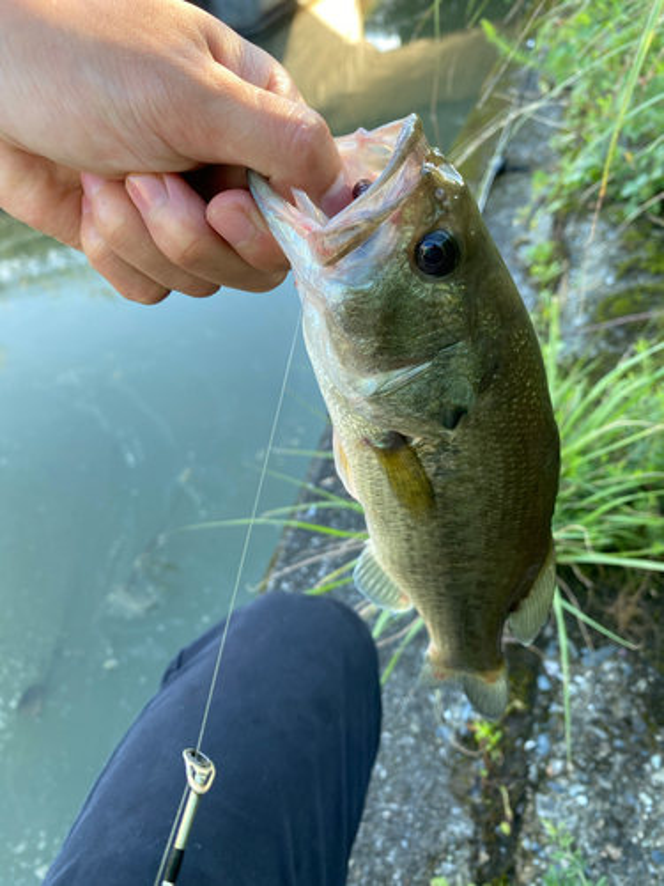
is the largemouth bass thinner than 0.036 m across
True or false? false
I want to know how far the largemouth bass is from the camera. Give it in m. Leave out the unit. 0.246
